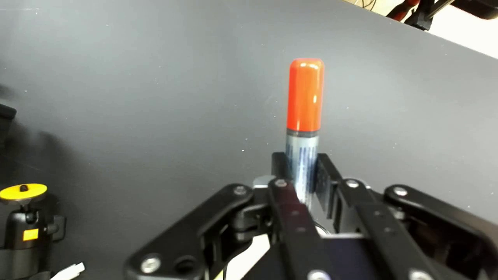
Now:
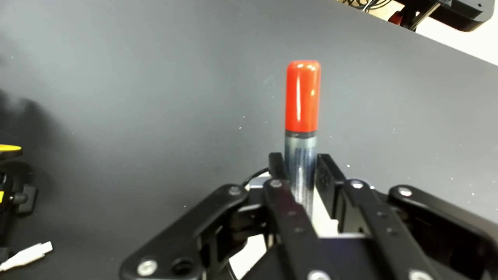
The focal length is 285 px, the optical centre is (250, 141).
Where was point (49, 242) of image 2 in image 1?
[81, 263]
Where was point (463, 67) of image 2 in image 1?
[478, 69]
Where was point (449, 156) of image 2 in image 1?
[450, 168]
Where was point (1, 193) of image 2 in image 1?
[36, 230]
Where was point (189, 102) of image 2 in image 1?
[194, 126]
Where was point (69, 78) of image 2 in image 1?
[80, 109]
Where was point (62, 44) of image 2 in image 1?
[69, 73]
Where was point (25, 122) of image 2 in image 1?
[46, 155]
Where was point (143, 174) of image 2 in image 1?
[156, 199]
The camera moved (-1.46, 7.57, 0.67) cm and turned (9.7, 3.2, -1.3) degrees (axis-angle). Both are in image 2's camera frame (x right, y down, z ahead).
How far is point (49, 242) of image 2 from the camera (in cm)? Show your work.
Same point in image 1: (81, 263)
Lens distortion: small
Without the rotation = (81, 263) rotated by (-9.7, -3.2, 1.3) degrees = (37, 327)
Parallax in y = 327 - 242 = 85 px
Pixels from centre = 327 - 141 = 186 px
Depth = (focal length * move down - pixels from centre * move ahead) / parallax = (285 * 7.57 - 186 * 0.67) / 85 = (2157.45 - 124.62) / 85 = 2032.83 / 85 = 23.9 cm
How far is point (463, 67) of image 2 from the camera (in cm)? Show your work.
Same point in image 1: (478, 69)
Lens distortion: small
Without the rotation = (478, 69) rotated by (-9.7, -3.2, 1.3) degrees = (449, 125)
Parallax in y = 125 - 67 = 58 px
Pixels from centre = 125 - 141 = -16 px
Depth = (focal length * move down - pixels from centre * move ahead) / parallax = (285 * 7.57 - (-16) * 0.67) / 58 = (2157.45 - (-10.72)) / 58 = 2168.17 / 58 = 37.4 cm
